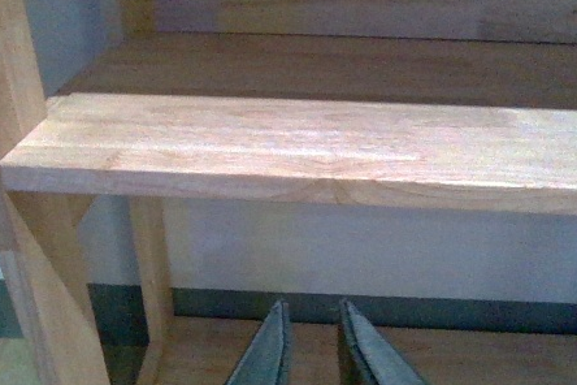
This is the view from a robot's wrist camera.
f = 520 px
Seen from the camera, the bare wooden shelf board at pixel 371,154 lies at a depth of 29.1 cm.
To be in line with the bare wooden shelf board at pixel 371,154, the fingertips should slide 5.0 cm to the right.
